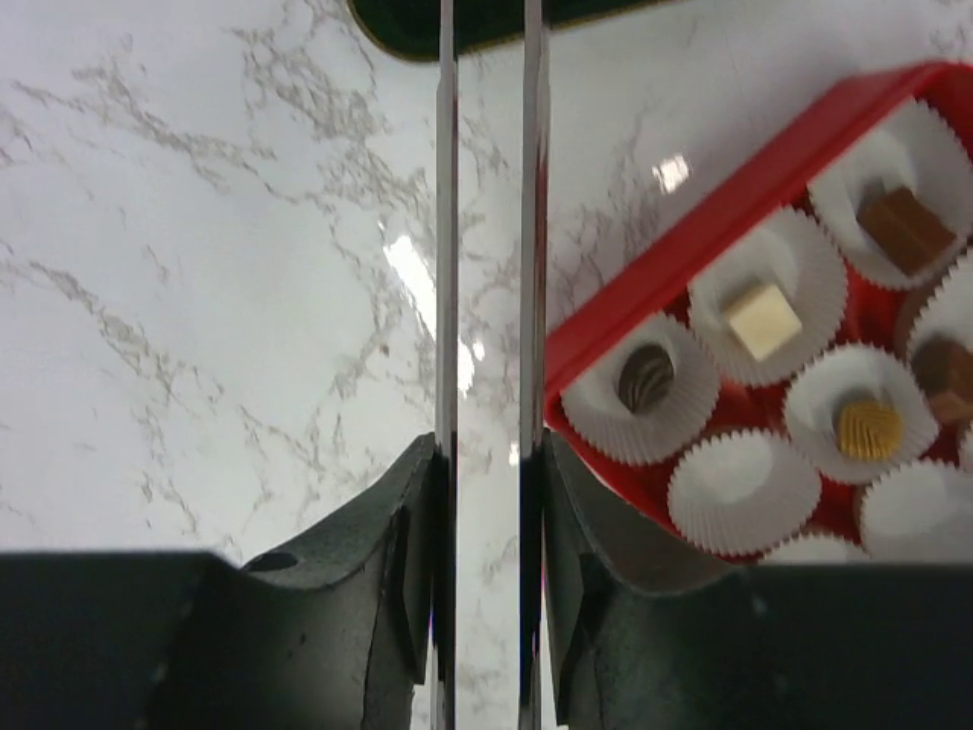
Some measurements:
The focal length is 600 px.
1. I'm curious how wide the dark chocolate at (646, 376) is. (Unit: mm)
32
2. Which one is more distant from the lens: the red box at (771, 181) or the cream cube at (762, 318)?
cream cube
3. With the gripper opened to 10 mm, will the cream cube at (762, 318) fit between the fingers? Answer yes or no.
No
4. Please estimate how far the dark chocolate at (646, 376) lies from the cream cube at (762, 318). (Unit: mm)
59
